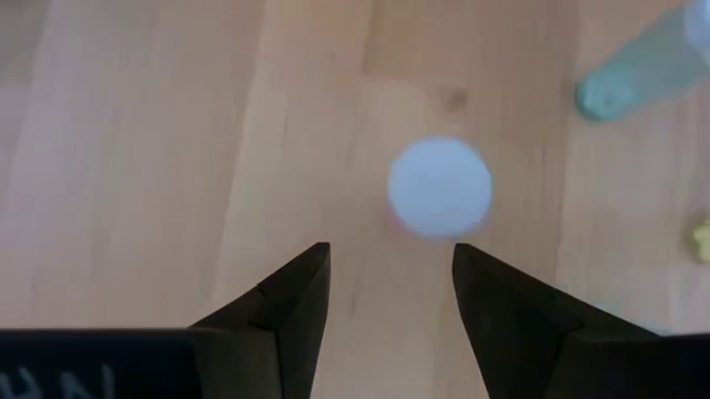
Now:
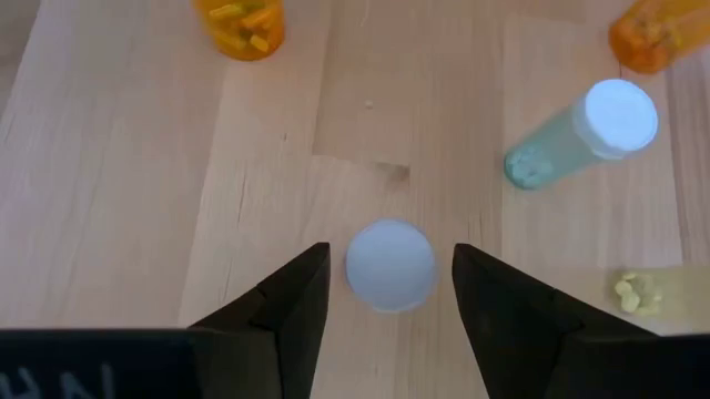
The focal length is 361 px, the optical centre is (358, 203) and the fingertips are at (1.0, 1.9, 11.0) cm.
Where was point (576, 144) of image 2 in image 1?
[681, 55]
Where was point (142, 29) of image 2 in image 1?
out of view
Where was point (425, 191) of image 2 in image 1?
[483, 119]
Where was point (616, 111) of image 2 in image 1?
out of view
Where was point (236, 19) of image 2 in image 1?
out of view
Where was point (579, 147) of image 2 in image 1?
[684, 60]
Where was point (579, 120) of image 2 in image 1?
[695, 20]
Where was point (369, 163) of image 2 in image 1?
[423, 87]
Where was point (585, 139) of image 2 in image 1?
[698, 45]
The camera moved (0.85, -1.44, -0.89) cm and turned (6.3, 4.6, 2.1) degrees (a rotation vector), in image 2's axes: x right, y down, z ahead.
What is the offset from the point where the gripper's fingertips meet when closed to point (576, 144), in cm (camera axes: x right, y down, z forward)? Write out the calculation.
Match in image 1: (681, 55)
Lens distortion: small
Corrected for the turn = (681, 55) rotated by (-6.3, -4.6, -2.1) degrees = (617, 97)
Parallax in y = 97 - 144 = -47 px
Pixels from centre = 97 - 203 = -106 px
Depth = (focal length × move down - pixels from centre × move ahead) / parallax = (361 × (-1.44) - (-106) × (-0.89)) / (-47) = (-519.84 - 94.34) / (-47) = -614.18 / (-47) = 13.1 cm
Right of the camera = (x - centre x) × depth / focal length = (576 - 358) × 13.1 / 361 = 7.9 cm
Down from the camera = (y - centre y) × depth / focal length = (144 - 203) × 13.1 / 361 = -2.1 cm
From the fingertips = (right, down, depth) - fingertips = (7.9, -2.1, 13.1) - (1.0, 1.9, 11.0) = (6.9, -4.0, 2.1) cm
Between the fingers? no
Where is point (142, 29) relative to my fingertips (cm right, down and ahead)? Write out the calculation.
Match in image 1: out of view, so can't triangulate
Depth by eye ≈ 17.3 cm
Right of the camera ≈ -10.5 cm
Down from the camera ≈ -8.5 cm
From the fingertips = (right, down, depth) - fingertips = (-10.5, -8.5, 17.3) - (1.0, 1.9, 11.0) = (-11.5, -10.4, 6.3) cm
Between the fingers? no
